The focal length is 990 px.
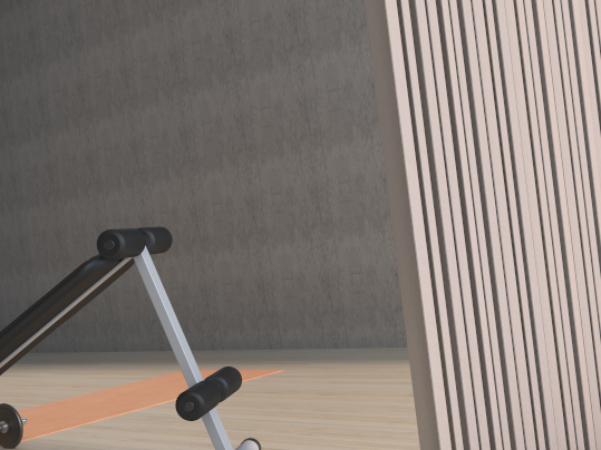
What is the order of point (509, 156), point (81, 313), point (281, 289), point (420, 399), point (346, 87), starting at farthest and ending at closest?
point (81, 313), point (281, 289), point (346, 87), point (509, 156), point (420, 399)

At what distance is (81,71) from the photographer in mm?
6875

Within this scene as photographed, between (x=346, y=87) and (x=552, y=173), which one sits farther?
(x=346, y=87)

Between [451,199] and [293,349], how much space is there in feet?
14.8

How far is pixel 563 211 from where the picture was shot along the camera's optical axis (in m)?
1.57

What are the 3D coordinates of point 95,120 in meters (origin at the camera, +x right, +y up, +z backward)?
(-1.43, 0.73, -6.82)

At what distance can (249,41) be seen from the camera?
229 inches

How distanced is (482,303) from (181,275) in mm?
5104

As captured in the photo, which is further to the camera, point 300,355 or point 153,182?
point 153,182

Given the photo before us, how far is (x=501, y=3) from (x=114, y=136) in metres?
5.45

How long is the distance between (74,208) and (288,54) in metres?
2.28

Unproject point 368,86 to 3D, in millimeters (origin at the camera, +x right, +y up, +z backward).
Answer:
(350, 725, -5294)

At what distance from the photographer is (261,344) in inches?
234

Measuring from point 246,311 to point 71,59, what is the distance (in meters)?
2.33

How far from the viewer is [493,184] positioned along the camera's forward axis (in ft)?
4.73

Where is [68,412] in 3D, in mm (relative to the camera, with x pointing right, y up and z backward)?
(-1039, -844, -4333)

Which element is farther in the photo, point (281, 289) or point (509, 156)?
point (281, 289)

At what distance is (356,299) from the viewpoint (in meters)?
5.45

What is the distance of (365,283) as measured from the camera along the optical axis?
5.41 meters

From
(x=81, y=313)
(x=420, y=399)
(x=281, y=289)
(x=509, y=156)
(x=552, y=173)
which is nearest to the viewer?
(x=420, y=399)

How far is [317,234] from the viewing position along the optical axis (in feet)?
18.4

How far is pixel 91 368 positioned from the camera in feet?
19.8

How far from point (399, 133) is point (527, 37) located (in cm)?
38
